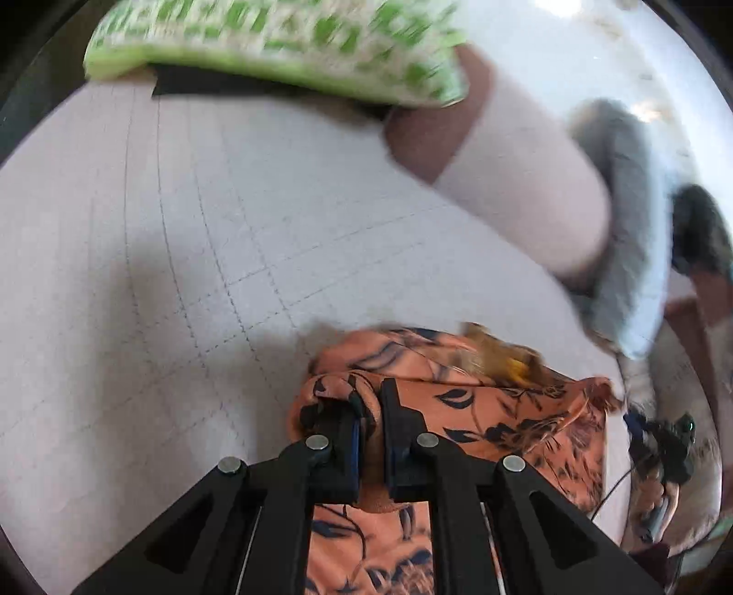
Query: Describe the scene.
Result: A dark gripper is holding an orange cloth with a dark floral pattern over a pale surface with thin lines. A green-and-white cushion and a pink bolster lie further back. On the right, a hand holds another dark device.
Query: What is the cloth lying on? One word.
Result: Bed
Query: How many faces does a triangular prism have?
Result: A triangular prism has five faces.
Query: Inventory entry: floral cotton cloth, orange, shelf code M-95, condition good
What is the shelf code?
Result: M-95
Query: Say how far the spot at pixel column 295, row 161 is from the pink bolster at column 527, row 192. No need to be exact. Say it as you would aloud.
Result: Thirty-seven centimetres.
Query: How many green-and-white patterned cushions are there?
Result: Just one
